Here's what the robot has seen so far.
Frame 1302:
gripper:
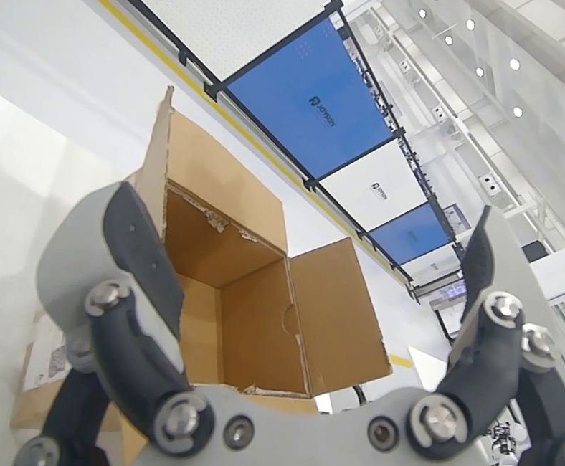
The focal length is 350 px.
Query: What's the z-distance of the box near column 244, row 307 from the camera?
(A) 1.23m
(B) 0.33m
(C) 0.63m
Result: (C)
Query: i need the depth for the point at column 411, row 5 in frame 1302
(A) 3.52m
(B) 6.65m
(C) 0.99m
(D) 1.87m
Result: (B)
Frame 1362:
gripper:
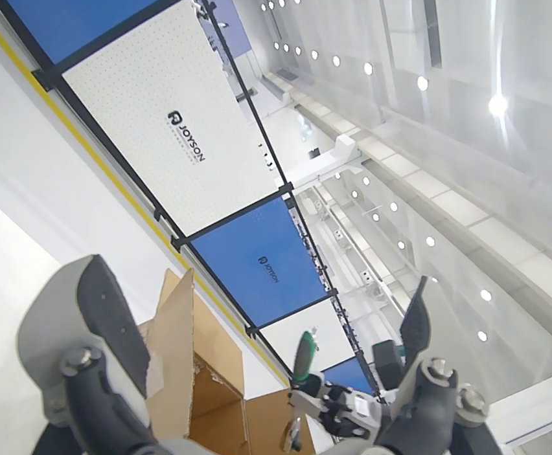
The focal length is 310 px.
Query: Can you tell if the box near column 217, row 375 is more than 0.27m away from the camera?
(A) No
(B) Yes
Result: (B)
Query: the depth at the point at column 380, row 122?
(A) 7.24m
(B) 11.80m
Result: (A)
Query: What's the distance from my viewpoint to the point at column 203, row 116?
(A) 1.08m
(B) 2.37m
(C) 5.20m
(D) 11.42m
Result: (B)
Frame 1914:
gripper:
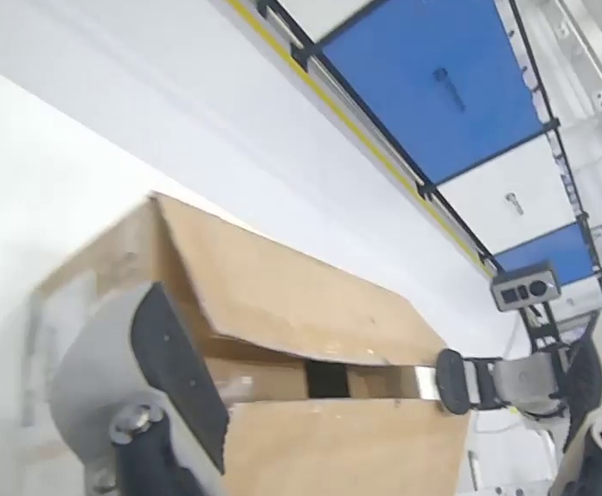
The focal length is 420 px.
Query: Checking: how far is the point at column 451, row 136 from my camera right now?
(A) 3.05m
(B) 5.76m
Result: (A)
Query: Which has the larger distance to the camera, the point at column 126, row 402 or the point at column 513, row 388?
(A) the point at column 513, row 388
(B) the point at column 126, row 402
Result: (A)
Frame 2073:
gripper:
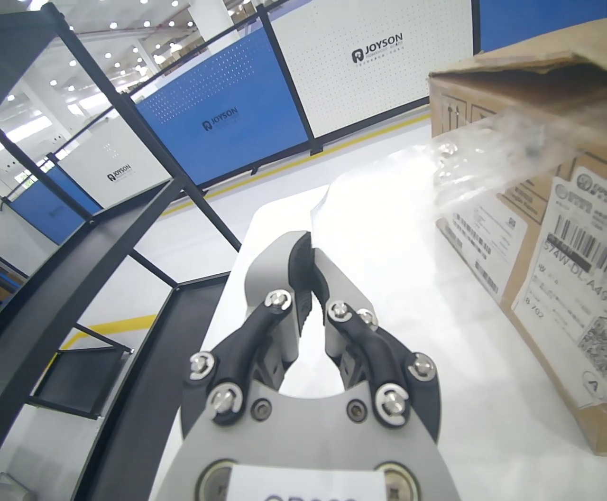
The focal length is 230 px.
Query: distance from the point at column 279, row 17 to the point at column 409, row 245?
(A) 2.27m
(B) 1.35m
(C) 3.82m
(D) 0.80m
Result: (A)
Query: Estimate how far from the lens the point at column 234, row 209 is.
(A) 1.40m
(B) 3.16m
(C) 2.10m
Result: (C)
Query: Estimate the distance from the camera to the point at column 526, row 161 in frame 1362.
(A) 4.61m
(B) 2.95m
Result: (A)
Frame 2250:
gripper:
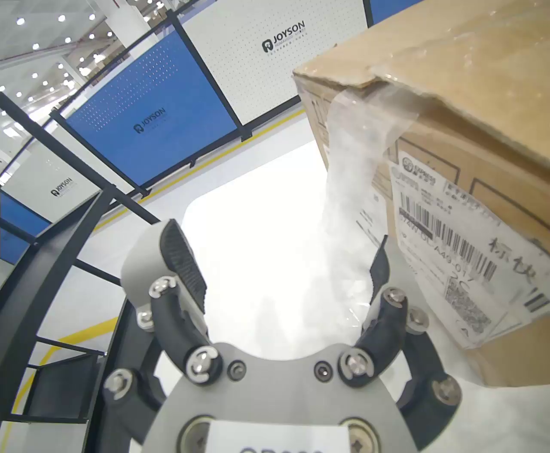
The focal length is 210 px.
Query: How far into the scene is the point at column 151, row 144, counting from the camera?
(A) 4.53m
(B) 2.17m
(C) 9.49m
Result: (B)
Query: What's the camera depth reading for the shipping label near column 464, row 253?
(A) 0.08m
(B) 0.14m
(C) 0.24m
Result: (A)
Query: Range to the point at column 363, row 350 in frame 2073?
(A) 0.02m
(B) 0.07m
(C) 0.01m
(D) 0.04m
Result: (B)
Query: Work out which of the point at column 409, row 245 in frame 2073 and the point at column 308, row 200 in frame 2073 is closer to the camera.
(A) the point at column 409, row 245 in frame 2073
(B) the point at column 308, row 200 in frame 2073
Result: (A)
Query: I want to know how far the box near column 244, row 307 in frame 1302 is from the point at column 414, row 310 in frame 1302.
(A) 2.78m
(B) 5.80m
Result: (B)
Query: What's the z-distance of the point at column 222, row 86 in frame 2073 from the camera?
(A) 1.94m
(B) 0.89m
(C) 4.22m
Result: (A)
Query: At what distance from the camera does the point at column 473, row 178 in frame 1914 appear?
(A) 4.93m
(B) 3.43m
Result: (B)
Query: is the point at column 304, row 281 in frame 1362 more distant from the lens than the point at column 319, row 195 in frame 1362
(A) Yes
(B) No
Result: (B)
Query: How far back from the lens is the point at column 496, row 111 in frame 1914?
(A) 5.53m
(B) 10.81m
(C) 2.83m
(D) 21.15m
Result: (C)
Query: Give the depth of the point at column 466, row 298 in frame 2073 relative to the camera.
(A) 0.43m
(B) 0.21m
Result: (B)
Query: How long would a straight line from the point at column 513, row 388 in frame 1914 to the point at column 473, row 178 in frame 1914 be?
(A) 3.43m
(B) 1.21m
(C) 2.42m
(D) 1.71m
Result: (A)
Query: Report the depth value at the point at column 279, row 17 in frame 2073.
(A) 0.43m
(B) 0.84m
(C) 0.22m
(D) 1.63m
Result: (D)
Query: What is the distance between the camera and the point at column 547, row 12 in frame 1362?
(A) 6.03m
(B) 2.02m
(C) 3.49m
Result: (C)
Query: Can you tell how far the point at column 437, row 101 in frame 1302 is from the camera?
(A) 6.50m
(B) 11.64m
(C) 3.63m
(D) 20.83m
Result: (A)
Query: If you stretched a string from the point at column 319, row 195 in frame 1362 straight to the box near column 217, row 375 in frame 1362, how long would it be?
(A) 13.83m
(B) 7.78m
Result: (B)
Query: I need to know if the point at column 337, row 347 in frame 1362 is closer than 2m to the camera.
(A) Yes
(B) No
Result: (B)
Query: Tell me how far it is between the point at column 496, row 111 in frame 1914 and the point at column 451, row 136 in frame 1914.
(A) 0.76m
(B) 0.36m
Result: (B)
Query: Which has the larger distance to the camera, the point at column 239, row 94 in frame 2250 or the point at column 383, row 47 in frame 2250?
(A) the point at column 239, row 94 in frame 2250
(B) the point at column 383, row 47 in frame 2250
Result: (A)
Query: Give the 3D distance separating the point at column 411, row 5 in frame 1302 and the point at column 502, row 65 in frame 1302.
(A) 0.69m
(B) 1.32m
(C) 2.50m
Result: (C)
